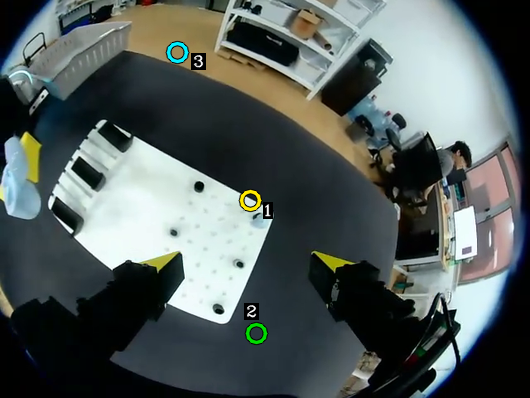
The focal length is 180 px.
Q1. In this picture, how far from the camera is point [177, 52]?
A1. 1181 millimetres.

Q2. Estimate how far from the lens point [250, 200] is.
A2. 221 millimetres.

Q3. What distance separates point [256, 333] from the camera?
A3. 175 millimetres.

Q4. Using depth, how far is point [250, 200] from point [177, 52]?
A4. 1847 millimetres.

